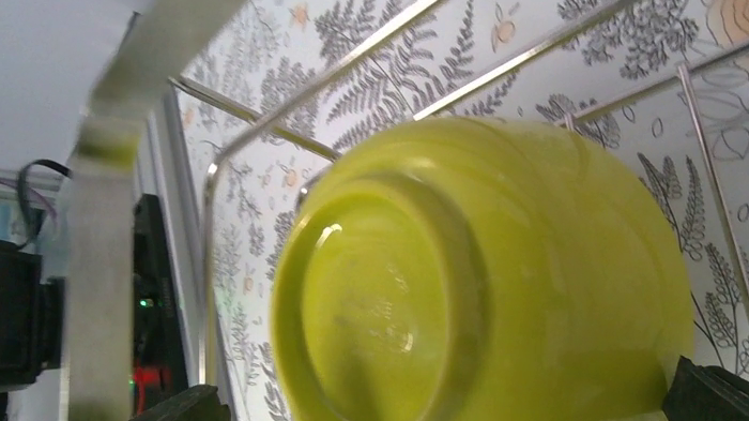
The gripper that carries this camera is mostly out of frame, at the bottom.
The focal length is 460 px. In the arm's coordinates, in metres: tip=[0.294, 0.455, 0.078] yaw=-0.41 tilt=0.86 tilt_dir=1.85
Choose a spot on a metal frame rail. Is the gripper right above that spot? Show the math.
Metal frame rail: at (692, 68)
Where the gripper would land: (447, 409)
Error right in the image ≈ 0.044 m
Error up in the image ≈ 0.090 m
Image right, in the arm's axes = (cos(yaw), sin(yaw)) = (cos(-0.41), sin(-0.41)) = (0.917, -0.399)
Image up, in the arm's axes = (-sin(yaw), cos(yaw)) = (0.399, 0.917)
Move = error right × image right + error up × image up = 0.044 × (0.917, -0.399) + 0.090 × (0.399, 0.917) = (0.076, 0.065) m
Goal = tip + move = (0.294, 0.455) + (0.076, 0.065) = (0.370, 0.520) m
Length of the move = √(0.076² + 0.065²) = 0.100 m
Lined up (within 0.02 m)? 0.100 ≥ 0.02, so no
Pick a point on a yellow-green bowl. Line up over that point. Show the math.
Yellow-green bowl: at (482, 300)
Where the gripper would land: (447, 409)
Error right in the image ≈ 0.017 m
Error up in the image ≈ 0.021 m
Image right, in the arm's axes = (cos(yaw), sin(yaw)) = (cos(-0.41), sin(-0.41)) = (0.917, -0.399)
Image up, in the arm's axes = (-sin(yaw), cos(yaw)) = (0.399, 0.917)
Move = error right × image right + error up × image up = 0.017 × (0.917, -0.399) + 0.021 × (0.399, 0.917) = (0.024, 0.012) m
Goal = tip + move = (0.294, 0.455) + (0.024, 0.012) = (0.318, 0.467) m
Length of the move = √(0.024² + 0.012²) = 0.027 m
Lined up before moving (within 0.02 m)? 0.027 ≥ 0.02, so no
